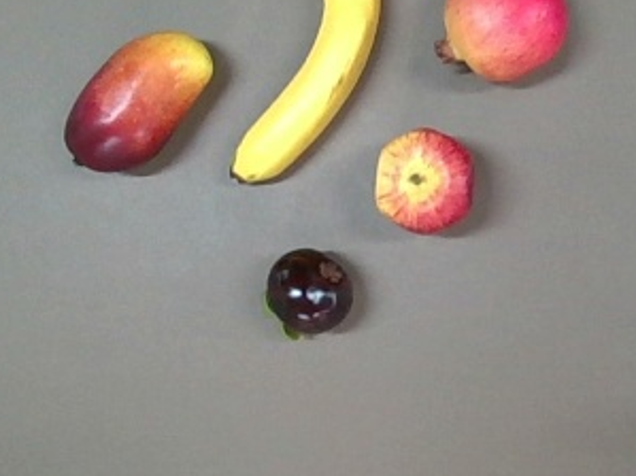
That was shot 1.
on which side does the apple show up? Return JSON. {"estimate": "right"}
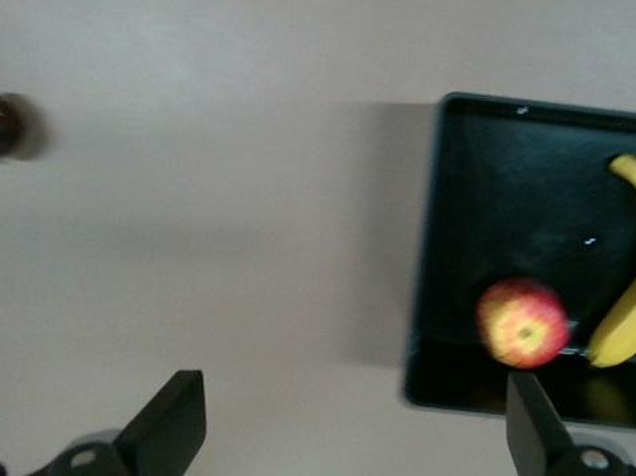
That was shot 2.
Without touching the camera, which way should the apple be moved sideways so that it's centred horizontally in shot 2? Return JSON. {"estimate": "left"}
